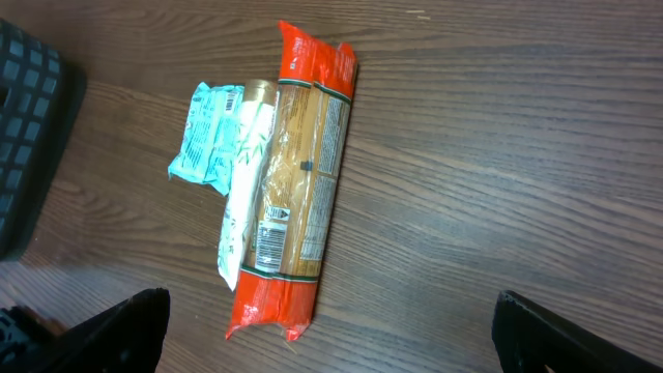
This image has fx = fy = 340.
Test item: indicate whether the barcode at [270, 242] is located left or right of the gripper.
Hmm, left.
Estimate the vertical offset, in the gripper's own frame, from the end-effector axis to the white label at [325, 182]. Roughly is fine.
Shift 0.06 metres down.
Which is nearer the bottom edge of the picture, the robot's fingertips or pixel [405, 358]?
Pixel [405, 358] is closer to the bottom edge than the robot's fingertips.
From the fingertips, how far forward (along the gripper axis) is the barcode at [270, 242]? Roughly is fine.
0.18 metres forward.
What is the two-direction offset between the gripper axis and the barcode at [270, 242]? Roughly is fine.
Move the gripper 0.05 metres left and 0.10 metres down.
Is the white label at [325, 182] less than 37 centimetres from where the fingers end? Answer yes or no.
yes
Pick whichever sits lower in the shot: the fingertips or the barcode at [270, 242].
The fingertips are lower in the shot.
